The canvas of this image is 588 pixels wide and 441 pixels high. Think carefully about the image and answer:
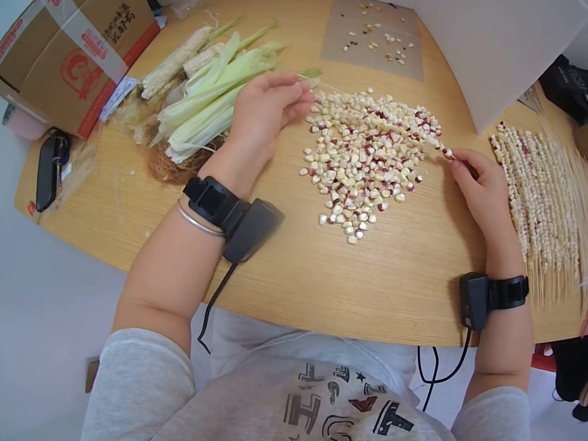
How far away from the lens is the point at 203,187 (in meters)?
0.230

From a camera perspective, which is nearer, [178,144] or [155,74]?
[178,144]

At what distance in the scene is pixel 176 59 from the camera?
0.315 m

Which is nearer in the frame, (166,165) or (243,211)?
(243,211)

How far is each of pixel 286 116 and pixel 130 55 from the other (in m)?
0.366

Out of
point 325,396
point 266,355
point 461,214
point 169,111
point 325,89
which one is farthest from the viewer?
point 266,355

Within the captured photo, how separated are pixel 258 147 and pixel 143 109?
234 millimetres

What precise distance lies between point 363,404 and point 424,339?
0.107m

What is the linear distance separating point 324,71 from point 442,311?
366 mm

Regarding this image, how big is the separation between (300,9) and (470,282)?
0.518 m

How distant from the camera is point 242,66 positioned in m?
0.287

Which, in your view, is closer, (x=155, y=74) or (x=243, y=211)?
(x=243, y=211)

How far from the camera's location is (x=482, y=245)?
0.884 feet

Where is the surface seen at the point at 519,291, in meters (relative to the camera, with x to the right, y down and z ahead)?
(0.260, 0.082, 0.196)

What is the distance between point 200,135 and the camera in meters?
0.282

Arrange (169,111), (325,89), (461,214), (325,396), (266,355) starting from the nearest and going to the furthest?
(325,396) → (169,111) → (461,214) → (325,89) → (266,355)

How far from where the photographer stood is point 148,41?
35.1 cm

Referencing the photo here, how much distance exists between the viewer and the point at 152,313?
0.710 ft

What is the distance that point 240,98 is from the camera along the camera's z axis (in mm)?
247

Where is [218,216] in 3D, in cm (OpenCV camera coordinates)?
(-7.4, -0.4, 23.9)

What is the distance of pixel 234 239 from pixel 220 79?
0.688 feet

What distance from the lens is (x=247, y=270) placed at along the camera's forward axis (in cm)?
28.3

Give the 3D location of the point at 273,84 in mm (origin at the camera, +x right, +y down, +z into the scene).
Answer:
(-26, -163, 272)
